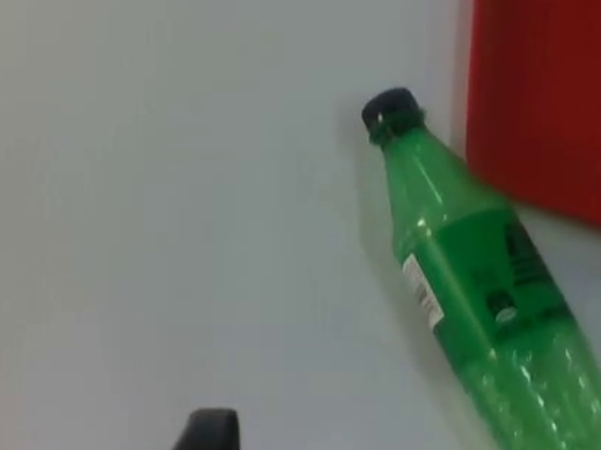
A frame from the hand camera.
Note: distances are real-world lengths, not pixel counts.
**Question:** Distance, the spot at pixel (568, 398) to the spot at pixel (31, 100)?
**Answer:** Around 0.313 m, point to point.

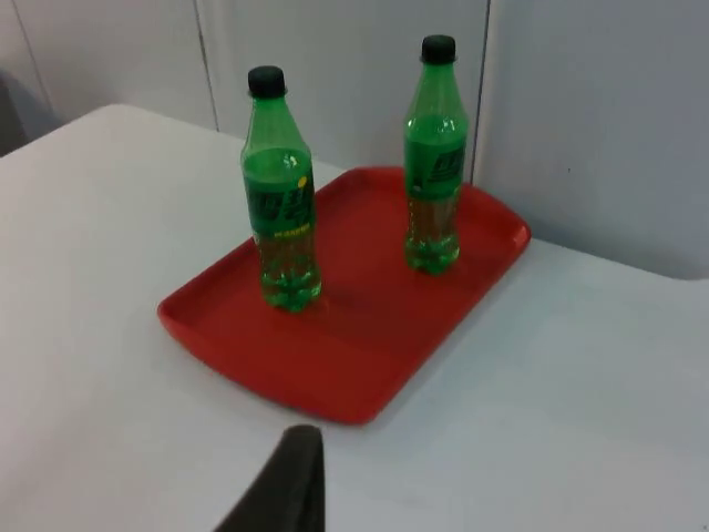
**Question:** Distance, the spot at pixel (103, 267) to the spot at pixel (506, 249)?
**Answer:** Around 0.445 m, point to point.

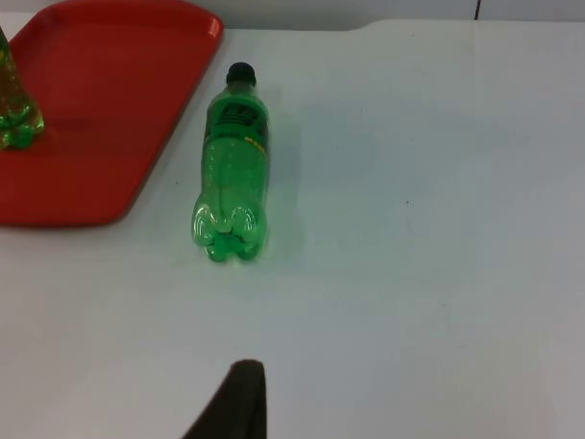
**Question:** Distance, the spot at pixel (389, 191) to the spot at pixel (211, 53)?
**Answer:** Around 0.295 m, point to point.

